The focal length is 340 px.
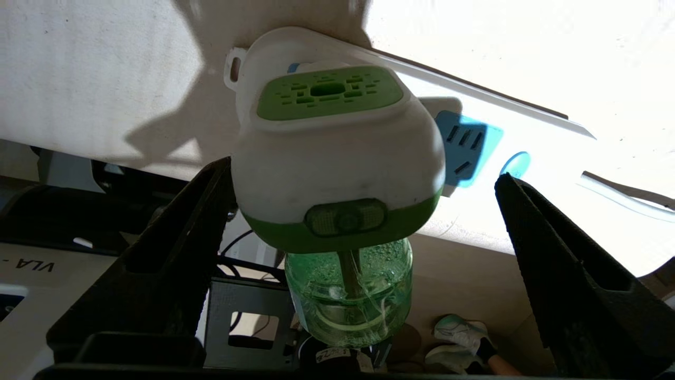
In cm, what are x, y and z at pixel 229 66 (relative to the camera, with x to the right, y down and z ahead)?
(-5.2, -5.9, 16.2)

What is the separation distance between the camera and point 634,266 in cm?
26.8

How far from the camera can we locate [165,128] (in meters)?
0.191

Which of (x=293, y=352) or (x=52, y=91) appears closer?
(x=52, y=91)

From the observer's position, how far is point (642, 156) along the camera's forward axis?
0.688 ft

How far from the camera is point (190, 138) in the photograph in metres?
0.194

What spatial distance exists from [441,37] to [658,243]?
24.2 cm

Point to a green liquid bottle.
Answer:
[347,293]

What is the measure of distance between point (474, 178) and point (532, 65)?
66mm

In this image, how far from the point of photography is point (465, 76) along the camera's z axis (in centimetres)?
17.7

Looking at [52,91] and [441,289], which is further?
[441,289]

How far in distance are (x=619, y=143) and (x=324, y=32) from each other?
18.9 cm

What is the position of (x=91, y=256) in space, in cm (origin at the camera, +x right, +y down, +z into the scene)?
(-27.8, 7.7, 37.8)

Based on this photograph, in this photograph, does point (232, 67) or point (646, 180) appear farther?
point (646, 180)

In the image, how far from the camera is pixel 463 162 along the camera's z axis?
0.170 m

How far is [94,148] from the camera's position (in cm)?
19.7

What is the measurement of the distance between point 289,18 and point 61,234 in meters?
0.403

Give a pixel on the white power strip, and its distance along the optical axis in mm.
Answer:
[466,148], 165 mm

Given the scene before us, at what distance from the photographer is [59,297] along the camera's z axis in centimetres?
32.4
